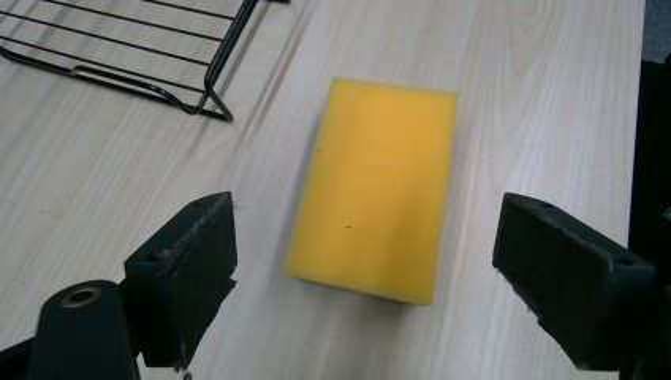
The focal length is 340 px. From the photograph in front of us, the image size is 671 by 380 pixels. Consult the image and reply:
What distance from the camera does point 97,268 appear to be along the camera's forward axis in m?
0.20

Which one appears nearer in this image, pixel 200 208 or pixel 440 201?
pixel 200 208

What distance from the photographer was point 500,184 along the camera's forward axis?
0.637ft

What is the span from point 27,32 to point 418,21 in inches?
11.86

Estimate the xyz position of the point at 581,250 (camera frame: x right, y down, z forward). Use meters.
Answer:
(0.050, 0.012, 0.069)

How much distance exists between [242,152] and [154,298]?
0.16 m

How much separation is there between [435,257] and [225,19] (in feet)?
0.74

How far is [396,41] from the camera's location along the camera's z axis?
0.767 feet

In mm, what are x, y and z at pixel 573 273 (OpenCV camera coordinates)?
(50, 17, 70)

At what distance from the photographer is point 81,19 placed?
268 millimetres

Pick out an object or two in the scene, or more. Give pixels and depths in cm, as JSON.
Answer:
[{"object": "sponge", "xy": [375, 186], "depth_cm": 16.5}]

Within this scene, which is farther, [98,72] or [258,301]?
[98,72]

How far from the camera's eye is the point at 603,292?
0.209 feet

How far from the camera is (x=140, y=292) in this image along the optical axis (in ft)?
0.21

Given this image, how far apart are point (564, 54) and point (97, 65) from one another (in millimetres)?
325

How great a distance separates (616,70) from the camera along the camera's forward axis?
21.2 cm

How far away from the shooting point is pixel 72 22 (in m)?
0.27

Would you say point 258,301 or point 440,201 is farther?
point 258,301
